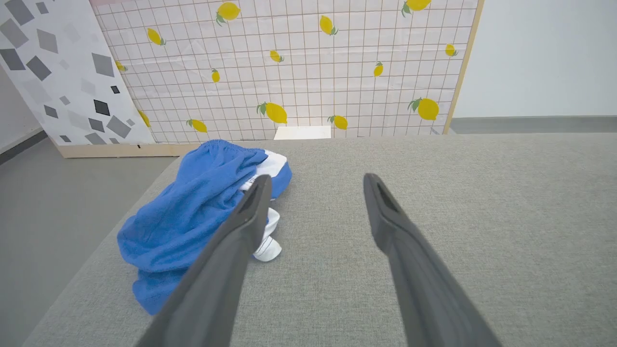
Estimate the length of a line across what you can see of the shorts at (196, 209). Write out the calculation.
Actual size ~ 17.5 cm
Opposite edges: (136, 267), (259, 149)
Size in the image = sqrt((259 - 136)**2 + (267 - 149)**2) = 170 px
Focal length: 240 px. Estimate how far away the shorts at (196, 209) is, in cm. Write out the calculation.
Depth = focal length * actual size / size in the image = 240 * 17.5 / 170 = 24.7 cm
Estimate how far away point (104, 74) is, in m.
0.874
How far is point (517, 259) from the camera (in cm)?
22.2
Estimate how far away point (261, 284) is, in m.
0.226
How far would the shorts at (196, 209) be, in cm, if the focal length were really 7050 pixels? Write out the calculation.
Depth = focal length * actual size / size in the image = 7050 * 17.5 / 170 = 725.7 cm
